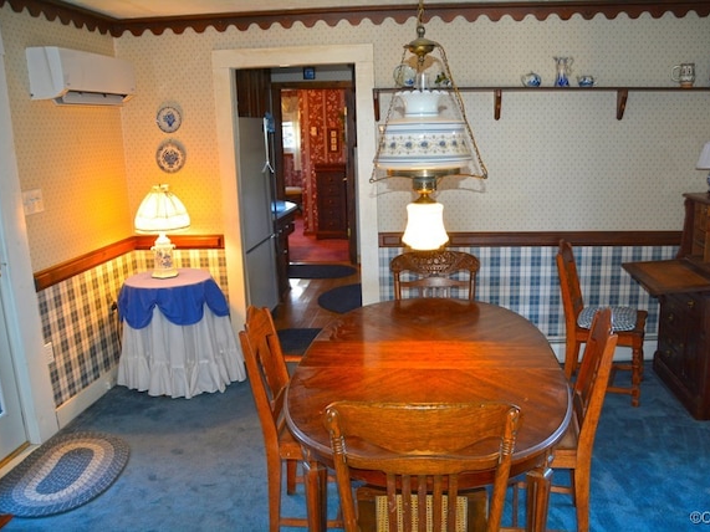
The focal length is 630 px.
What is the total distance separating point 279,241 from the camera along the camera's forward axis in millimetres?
5779

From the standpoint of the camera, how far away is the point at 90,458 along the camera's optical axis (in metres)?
3.24

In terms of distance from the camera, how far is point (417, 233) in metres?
2.03

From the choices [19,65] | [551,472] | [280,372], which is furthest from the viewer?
[19,65]

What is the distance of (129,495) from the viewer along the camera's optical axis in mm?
2917

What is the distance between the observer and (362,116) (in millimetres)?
4016

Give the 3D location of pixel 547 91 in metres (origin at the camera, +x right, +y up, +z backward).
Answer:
(1.20, 1.09, -3.91)

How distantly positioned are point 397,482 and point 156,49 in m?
3.44

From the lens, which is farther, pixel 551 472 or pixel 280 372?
pixel 280 372

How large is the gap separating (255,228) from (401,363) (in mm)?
2772

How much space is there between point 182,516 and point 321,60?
273cm

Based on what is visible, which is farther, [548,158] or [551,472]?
[548,158]

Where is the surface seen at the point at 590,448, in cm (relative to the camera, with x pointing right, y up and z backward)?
(84, -65, -224)

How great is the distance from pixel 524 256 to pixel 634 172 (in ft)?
2.86

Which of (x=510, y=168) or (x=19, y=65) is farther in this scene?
(x=510, y=168)

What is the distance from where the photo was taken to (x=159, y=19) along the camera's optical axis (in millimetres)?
4084

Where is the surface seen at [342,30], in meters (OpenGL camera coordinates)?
(-0.08, 1.48, -3.97)

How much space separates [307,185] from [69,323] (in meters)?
5.66

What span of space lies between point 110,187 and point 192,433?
5.59 feet

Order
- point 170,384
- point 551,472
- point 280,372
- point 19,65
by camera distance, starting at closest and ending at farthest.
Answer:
point 551,472, point 280,372, point 19,65, point 170,384

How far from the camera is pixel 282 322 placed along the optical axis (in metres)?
5.34

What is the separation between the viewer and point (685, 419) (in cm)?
343

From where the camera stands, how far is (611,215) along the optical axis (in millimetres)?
4069
